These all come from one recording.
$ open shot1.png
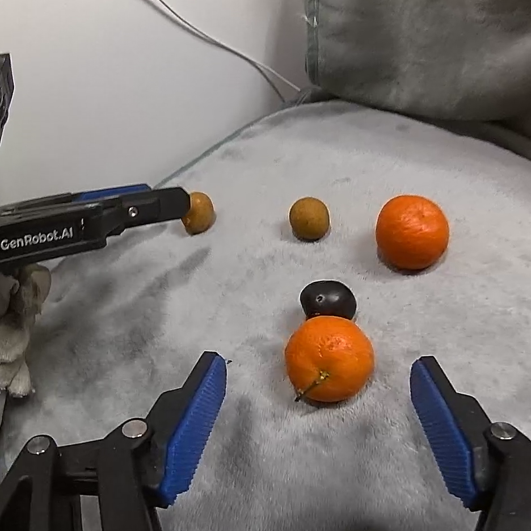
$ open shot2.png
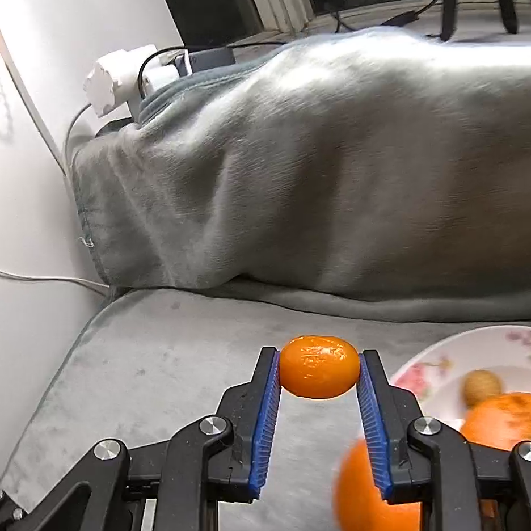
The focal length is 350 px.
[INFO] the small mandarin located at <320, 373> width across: 3 cm
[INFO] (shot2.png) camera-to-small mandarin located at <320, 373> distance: 11 cm
